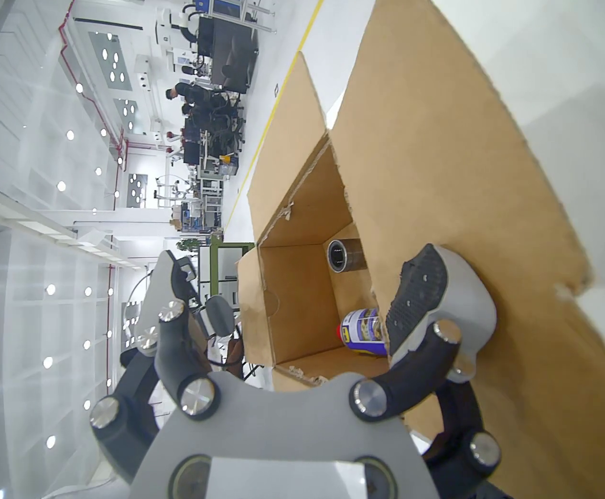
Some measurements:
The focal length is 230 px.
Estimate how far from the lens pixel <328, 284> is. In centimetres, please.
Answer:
I'd estimate 51.5 centimetres.
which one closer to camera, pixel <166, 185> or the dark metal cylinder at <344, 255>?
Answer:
Going with the dark metal cylinder at <344, 255>.
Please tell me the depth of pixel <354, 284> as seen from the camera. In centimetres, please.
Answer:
44.0 centimetres or so.
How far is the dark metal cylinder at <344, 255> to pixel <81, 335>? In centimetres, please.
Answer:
Looks like 698.6 centimetres.
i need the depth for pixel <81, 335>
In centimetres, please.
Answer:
Close to 480.3 centimetres.
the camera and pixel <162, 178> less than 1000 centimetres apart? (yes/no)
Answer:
Yes
